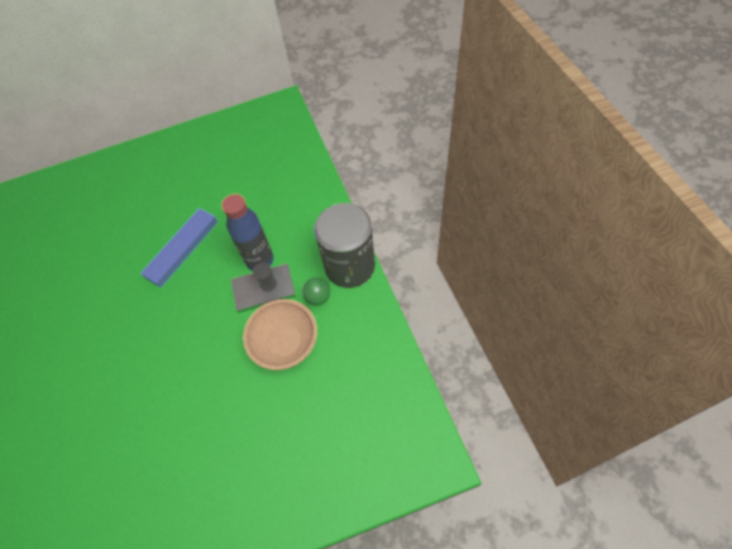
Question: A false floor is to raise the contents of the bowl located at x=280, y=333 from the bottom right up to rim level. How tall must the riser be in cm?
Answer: 2.4

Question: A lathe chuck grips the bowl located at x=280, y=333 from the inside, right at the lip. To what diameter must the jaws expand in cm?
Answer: 8.9

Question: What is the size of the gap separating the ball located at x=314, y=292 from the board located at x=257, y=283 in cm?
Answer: 1.3

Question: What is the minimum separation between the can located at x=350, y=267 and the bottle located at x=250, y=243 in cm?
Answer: 7.8

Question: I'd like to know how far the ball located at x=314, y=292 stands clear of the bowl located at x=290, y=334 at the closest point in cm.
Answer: 0.9

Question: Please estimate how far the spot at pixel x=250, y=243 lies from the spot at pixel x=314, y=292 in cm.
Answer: 10.8

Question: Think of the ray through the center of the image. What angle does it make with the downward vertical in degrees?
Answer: 29

